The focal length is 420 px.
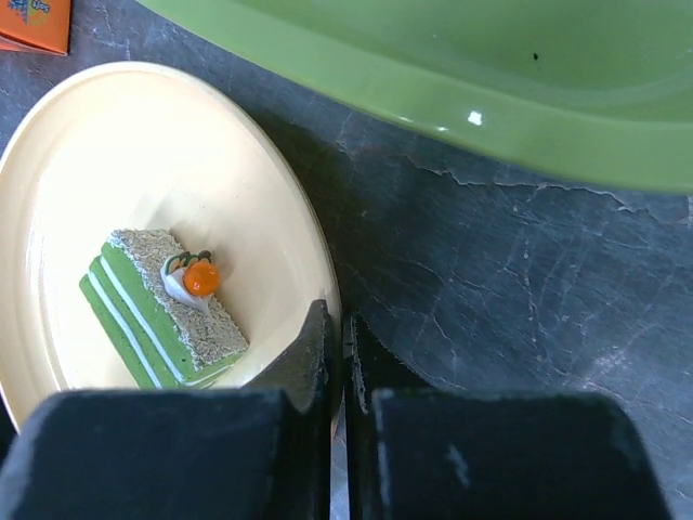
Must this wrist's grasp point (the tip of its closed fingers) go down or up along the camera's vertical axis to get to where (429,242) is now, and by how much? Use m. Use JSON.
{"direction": "up", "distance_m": 0.025}

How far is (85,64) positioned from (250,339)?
0.166 metres

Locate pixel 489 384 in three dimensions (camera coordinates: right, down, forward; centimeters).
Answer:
(4.8, 4.1, 13.9)

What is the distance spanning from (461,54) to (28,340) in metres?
0.239

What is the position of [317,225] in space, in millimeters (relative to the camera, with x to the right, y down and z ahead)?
(-8, -11, 132)

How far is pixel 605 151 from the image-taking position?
0.055 metres

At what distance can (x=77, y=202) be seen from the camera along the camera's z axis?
20.2 centimetres

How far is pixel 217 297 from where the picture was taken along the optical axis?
0.175m

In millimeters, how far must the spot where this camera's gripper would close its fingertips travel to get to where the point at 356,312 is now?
18

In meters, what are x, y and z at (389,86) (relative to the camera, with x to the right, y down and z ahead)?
(0.007, -0.027, 0.066)

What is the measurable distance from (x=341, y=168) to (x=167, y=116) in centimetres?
7.6

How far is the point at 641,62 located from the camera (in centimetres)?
11.3

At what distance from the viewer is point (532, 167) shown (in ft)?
0.194

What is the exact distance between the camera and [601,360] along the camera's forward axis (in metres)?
0.125

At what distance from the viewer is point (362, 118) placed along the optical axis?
15.1cm

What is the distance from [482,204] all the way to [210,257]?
108 mm

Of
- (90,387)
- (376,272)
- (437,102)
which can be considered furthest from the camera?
(90,387)

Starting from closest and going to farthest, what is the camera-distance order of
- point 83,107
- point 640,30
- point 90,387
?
point 640,30, point 83,107, point 90,387

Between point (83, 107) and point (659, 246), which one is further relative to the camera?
point (83, 107)

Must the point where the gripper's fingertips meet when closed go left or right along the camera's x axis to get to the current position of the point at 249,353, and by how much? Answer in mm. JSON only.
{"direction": "left", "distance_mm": 36}

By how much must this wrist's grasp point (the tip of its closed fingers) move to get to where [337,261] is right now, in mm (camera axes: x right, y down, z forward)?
(0, -18, 10)

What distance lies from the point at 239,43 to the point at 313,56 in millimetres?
18

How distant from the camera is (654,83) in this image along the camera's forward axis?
0.110 meters

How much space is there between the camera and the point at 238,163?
0.527 ft

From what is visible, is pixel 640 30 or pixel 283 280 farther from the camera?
pixel 283 280

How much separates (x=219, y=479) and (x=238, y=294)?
0.143 m

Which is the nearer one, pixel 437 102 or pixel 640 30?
pixel 437 102
